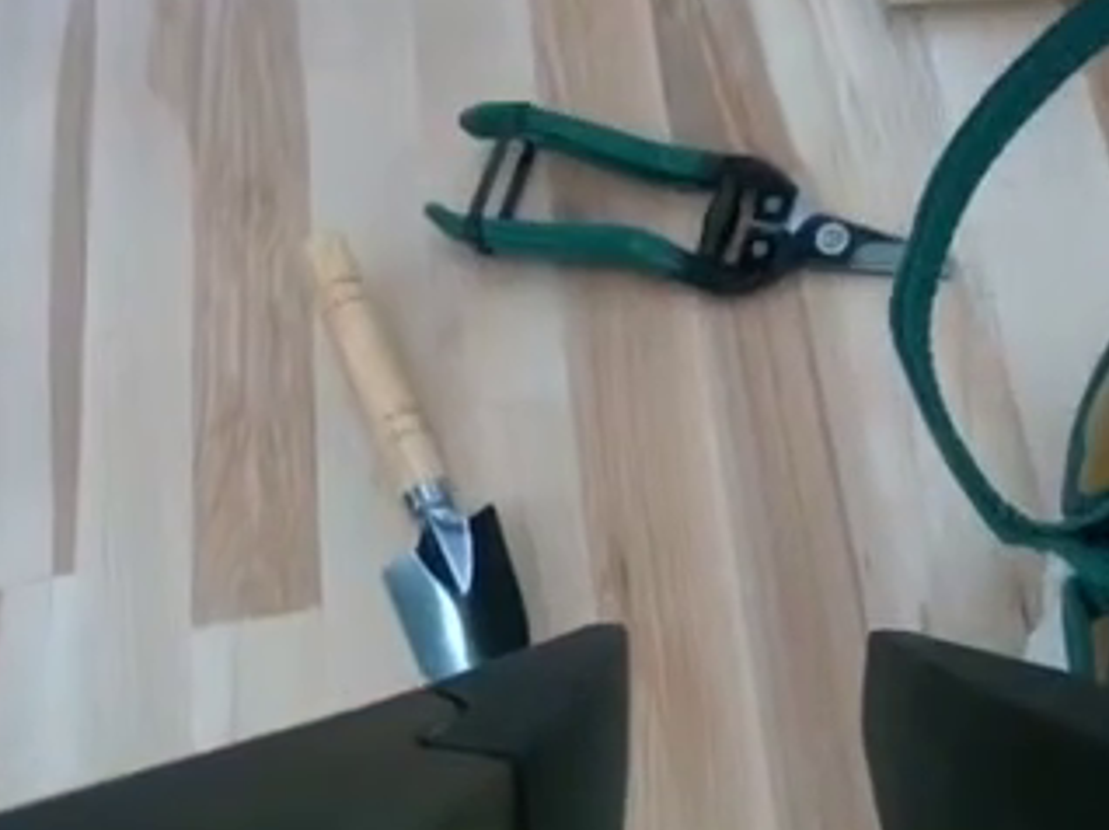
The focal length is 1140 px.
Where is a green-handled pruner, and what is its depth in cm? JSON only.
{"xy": [762, 238], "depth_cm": 35.2}
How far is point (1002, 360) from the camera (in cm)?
33.2
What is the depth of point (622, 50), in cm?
39.2
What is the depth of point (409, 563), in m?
0.350
